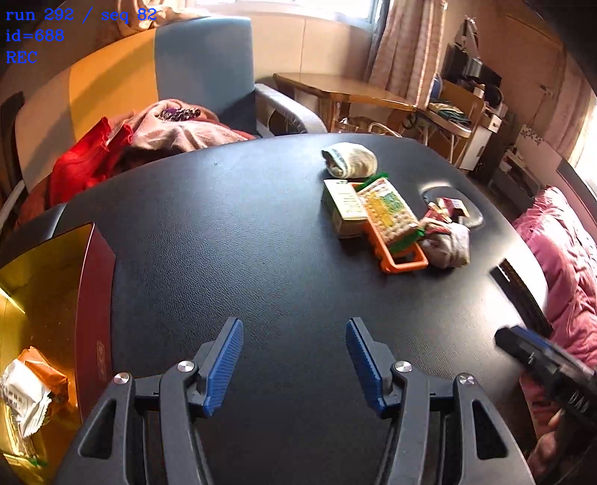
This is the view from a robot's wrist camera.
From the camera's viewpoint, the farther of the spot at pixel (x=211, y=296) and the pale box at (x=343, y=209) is the pale box at (x=343, y=209).
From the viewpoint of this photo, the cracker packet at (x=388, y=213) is 23.7 cm away.
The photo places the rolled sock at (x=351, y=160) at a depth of 30.8 cm.
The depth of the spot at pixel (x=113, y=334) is 15.9 cm.
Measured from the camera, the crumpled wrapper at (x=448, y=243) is 21.7 cm away.
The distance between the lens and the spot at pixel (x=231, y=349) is 9.8 cm.
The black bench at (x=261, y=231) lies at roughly 24.8 cm from the camera.
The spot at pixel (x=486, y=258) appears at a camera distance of 26.6 cm.
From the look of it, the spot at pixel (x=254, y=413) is 14.2 cm from the camera.
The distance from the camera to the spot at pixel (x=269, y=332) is 18.4 cm.
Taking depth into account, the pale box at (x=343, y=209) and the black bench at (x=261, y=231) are 9.2 cm apart.
